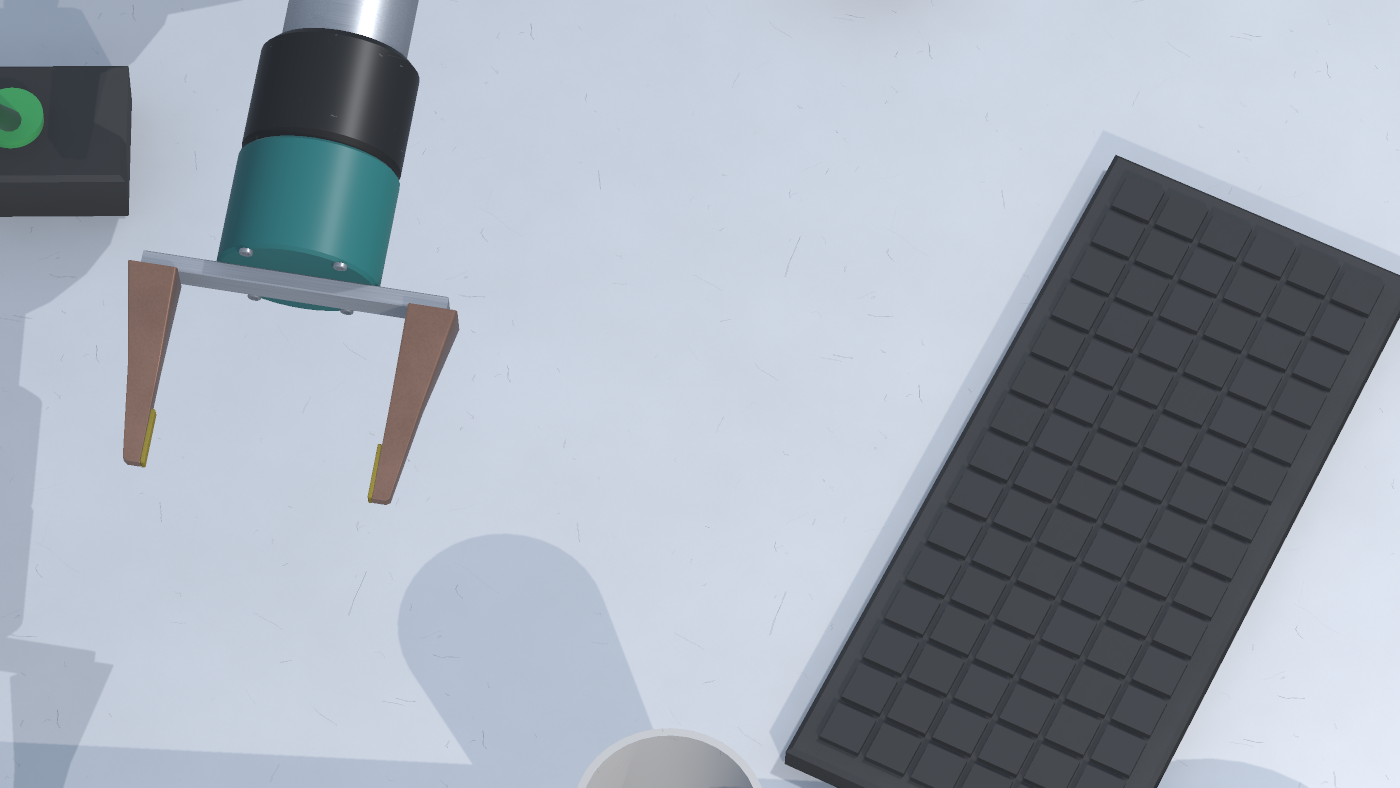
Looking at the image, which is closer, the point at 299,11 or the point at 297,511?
the point at 299,11

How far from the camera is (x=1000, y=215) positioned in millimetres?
2499

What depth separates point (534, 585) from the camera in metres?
2.409

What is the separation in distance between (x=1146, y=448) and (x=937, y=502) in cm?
8.5

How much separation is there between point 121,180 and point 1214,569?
456 millimetres

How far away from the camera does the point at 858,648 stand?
238.2 centimetres

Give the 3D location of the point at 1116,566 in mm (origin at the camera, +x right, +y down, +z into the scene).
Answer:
(160, 66, 2399)

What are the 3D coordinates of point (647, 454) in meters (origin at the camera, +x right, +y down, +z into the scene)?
(-0.020, 0.024, 2.439)

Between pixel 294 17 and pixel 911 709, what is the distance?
1.168 ft

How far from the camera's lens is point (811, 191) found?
8.211 feet

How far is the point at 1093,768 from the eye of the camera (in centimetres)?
235.5

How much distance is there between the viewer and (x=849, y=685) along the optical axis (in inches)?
93.32

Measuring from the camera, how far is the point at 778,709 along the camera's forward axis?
2384 millimetres

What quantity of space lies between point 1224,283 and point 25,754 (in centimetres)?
50.6

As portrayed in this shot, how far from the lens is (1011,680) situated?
7.797ft

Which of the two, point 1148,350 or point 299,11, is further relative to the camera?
point 1148,350

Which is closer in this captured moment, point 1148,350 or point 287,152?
point 287,152
